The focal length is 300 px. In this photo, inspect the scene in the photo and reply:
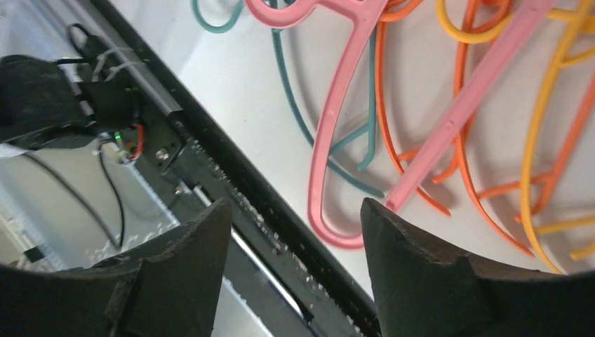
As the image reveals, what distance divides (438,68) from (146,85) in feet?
1.103

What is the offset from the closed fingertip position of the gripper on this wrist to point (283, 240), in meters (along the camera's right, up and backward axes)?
(-0.018, -0.071, -0.221)

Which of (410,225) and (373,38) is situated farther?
(373,38)

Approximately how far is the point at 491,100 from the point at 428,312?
0.759 ft

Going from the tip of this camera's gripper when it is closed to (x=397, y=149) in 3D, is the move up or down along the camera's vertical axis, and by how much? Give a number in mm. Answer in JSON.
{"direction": "up", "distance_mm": 35}

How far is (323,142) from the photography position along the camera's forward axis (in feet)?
0.944

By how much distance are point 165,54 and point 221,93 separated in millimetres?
93

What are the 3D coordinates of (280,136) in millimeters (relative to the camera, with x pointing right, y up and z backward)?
(-22, 35, -334)

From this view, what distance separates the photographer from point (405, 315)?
0.090 meters

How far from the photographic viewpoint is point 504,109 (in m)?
0.244

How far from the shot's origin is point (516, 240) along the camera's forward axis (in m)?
0.260

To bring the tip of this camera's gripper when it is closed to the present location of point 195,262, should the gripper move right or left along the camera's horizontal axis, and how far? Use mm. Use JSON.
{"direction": "left", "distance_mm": 31}

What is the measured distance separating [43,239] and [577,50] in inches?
33.79

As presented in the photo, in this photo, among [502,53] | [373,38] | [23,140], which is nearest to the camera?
[502,53]

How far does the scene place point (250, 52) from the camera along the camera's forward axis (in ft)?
1.051

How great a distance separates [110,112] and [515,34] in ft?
1.319

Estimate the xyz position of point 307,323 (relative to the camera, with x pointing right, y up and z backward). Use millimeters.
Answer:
(10, -199, -387)

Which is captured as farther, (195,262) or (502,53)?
(502,53)

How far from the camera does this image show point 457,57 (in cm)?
23.2

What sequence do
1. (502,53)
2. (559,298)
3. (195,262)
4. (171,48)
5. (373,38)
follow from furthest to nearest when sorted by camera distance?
(171,48), (373,38), (502,53), (195,262), (559,298)

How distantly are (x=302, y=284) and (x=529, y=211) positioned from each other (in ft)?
0.821

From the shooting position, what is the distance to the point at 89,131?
33.1 centimetres

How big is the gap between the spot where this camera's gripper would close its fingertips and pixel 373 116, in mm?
164

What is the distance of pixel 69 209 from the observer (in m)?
0.546

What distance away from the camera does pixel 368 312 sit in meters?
0.360

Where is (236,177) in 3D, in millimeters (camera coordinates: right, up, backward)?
(-80, -11, -381)

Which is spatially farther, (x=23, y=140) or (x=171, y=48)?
(x=171, y=48)
